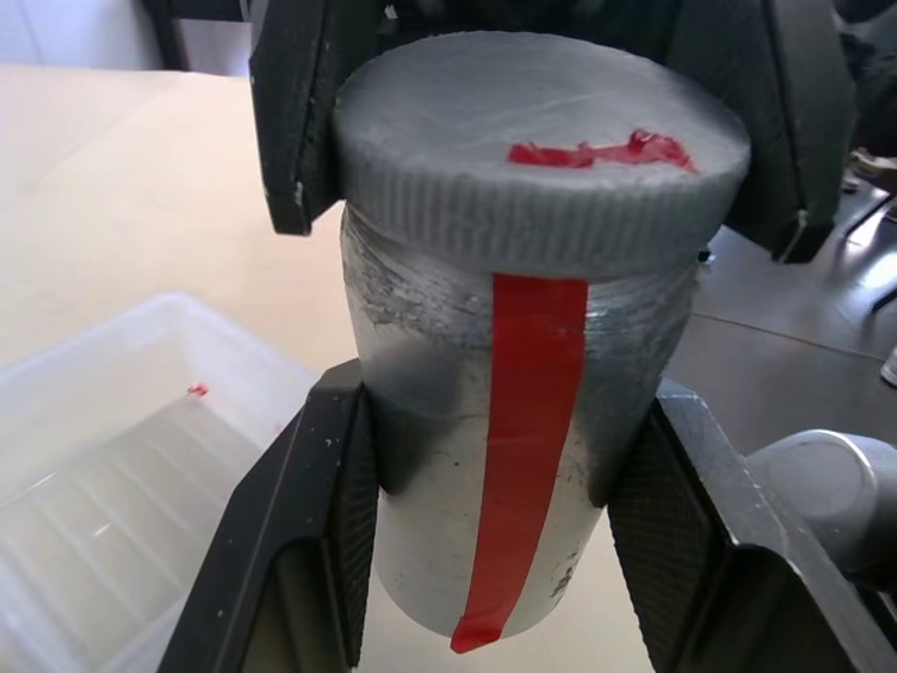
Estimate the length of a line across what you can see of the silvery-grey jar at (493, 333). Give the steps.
Real size ≈ 4.1 cm
Edges: (344, 276), (655, 395)
Apparent size = √((655 − 344)² + (395 − 276)²) = 333 px
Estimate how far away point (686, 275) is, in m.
0.062
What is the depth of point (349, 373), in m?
0.082
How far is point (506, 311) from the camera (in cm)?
5.6
